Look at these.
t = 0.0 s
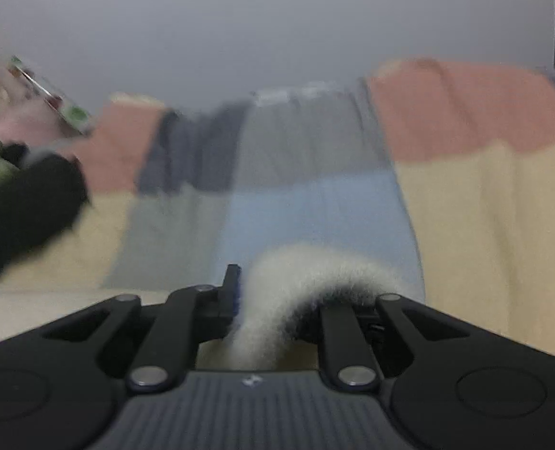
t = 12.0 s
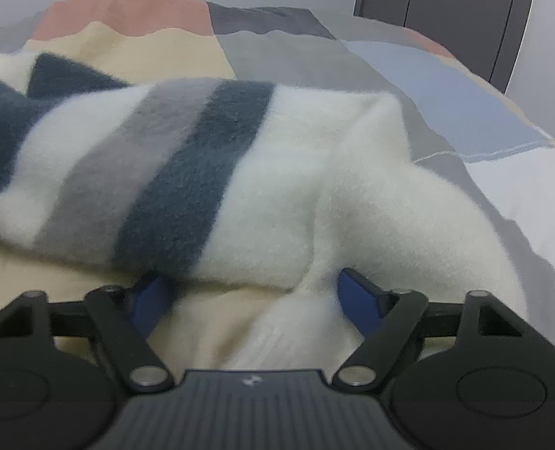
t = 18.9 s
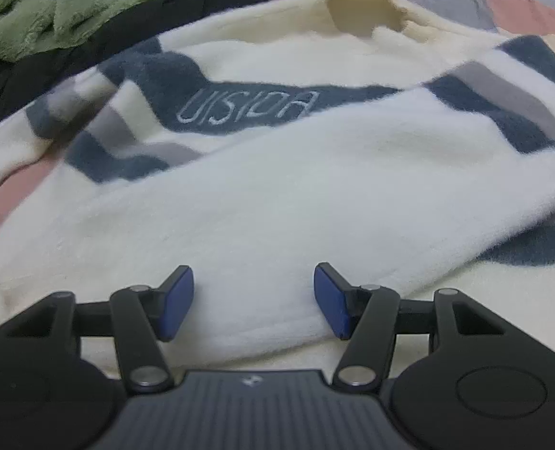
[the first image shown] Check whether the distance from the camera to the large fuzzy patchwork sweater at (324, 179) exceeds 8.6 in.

yes

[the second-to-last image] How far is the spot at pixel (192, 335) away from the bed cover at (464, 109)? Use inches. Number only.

13.9

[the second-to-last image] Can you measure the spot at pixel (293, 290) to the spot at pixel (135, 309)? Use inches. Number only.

2.9

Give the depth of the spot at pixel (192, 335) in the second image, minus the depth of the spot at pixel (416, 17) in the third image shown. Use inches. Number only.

-9.8

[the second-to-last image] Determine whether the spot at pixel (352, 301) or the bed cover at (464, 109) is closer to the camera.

spot at pixel (352, 301)

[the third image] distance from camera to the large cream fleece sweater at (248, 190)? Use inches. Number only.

9.3

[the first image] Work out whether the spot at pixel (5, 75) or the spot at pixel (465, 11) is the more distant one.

spot at pixel (5, 75)

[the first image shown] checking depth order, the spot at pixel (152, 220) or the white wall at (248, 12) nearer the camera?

spot at pixel (152, 220)

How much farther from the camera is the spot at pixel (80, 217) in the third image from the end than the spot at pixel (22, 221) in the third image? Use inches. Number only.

6.9

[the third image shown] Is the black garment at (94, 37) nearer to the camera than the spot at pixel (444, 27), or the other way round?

spot at pixel (444, 27)

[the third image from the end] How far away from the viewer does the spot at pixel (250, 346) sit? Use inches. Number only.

3.8

